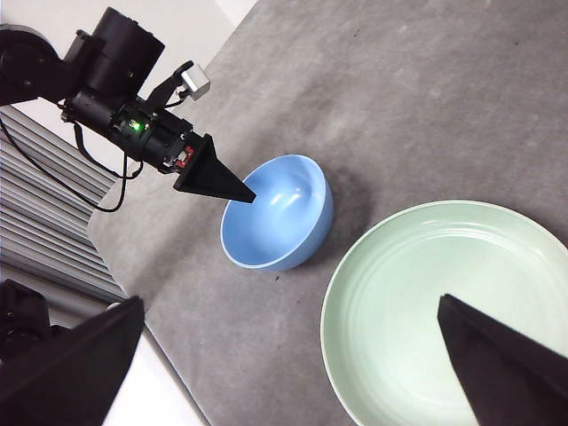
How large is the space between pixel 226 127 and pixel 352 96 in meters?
0.230

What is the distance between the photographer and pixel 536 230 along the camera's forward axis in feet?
0.962

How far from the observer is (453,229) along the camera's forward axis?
13.54 inches

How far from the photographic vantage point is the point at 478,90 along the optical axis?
41.1 cm

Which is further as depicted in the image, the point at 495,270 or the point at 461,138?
the point at 461,138

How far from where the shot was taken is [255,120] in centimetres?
61.7

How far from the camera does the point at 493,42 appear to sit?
0.431 meters

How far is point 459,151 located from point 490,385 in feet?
1.087

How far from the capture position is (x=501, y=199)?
344mm

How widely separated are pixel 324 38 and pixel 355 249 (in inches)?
15.56

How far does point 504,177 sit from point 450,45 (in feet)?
0.643

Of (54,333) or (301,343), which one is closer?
(301,343)

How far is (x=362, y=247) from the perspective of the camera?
0.366 meters

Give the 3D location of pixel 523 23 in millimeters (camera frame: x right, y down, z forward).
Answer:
(244, -198, 421)

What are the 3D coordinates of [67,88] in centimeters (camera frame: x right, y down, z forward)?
(-19.7, -10.9, 35.6)

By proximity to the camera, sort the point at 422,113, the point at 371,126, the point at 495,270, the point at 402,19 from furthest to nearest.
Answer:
the point at 402,19 > the point at 371,126 > the point at 422,113 > the point at 495,270

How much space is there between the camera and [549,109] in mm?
359
